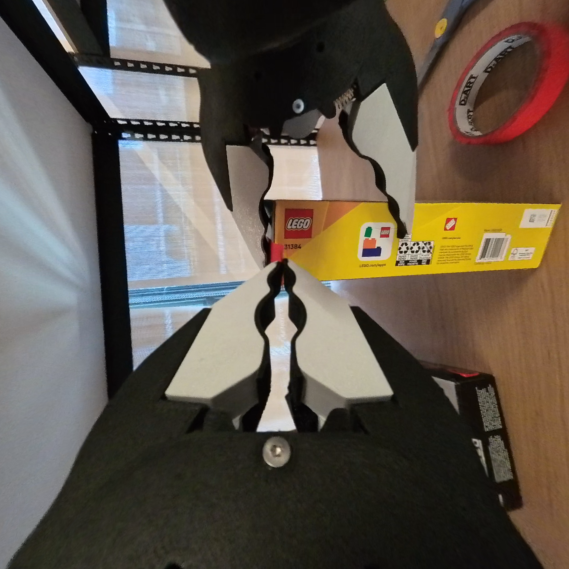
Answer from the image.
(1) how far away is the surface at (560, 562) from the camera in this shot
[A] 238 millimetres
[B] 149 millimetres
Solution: [A] 238 millimetres
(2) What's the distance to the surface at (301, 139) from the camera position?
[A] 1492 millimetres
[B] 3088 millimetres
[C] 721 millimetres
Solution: [C] 721 millimetres
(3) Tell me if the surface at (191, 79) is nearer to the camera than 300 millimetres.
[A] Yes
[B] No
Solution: [B] No
